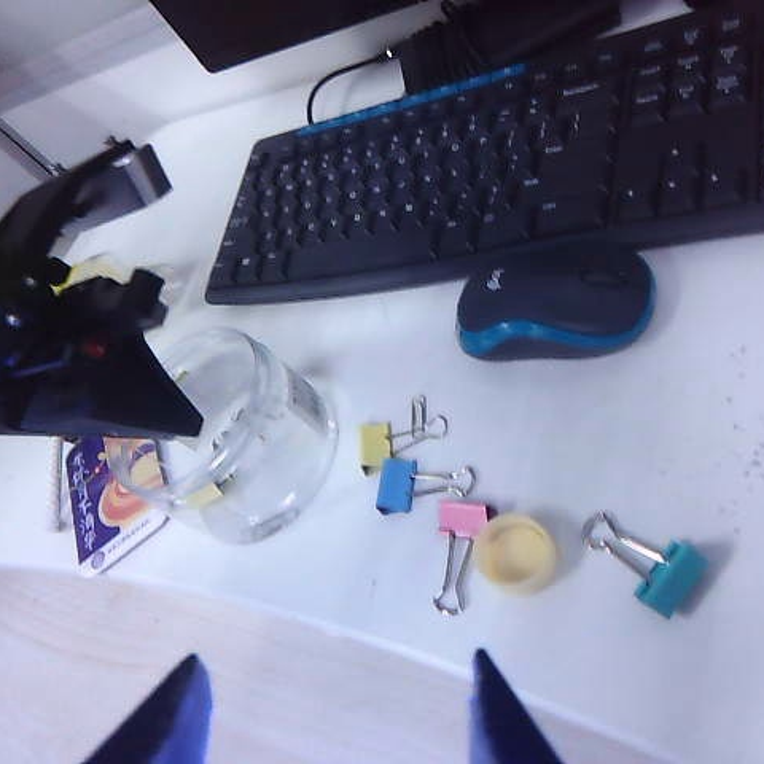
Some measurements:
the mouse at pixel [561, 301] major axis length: 9.3 cm
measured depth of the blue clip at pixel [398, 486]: 35.0 cm
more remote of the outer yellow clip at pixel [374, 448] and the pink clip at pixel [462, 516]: the outer yellow clip
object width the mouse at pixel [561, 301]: 5.0 cm
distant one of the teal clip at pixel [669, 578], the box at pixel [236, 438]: the box
